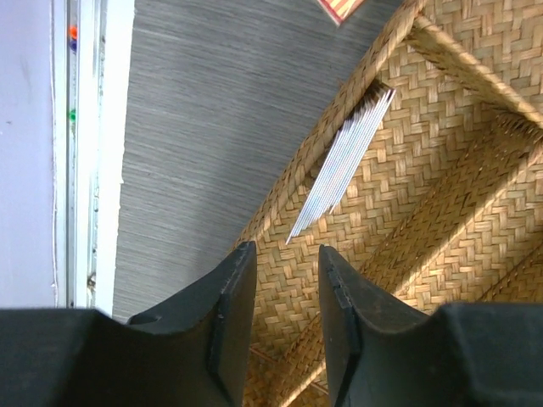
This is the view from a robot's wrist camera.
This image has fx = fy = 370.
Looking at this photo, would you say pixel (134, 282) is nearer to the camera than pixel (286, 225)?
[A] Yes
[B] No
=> B
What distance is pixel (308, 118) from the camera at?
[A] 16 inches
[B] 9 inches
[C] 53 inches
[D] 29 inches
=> B
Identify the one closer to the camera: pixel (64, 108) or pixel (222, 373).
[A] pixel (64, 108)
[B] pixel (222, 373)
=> B
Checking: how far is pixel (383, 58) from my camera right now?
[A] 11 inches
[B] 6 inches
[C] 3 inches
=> B
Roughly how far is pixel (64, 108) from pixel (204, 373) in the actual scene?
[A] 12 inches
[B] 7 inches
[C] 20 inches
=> A
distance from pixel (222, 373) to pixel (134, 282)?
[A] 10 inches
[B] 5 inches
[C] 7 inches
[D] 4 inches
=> A
